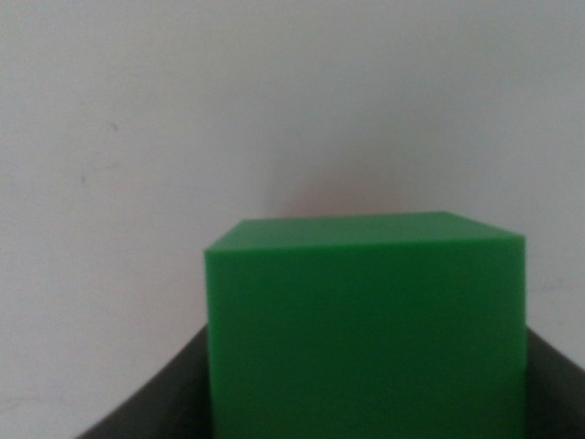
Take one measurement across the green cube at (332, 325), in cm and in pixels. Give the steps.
Actual size ~ 6.0 cm
Edge pixels: (207, 325), (524, 325)
Size in the image = 524 - 207 = 317 px
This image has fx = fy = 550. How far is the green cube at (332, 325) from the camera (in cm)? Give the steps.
Distance = focal length * actual size / size in the image = 550 * 6.0 / 317 = 10.4 cm
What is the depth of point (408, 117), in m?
0.19
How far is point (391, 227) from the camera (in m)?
0.14
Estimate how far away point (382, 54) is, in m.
0.19
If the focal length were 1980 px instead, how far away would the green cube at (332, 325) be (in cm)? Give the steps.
Distance = focal length * actual size / size in the image = 1980 * 6.0 / 317 = 37.5 cm
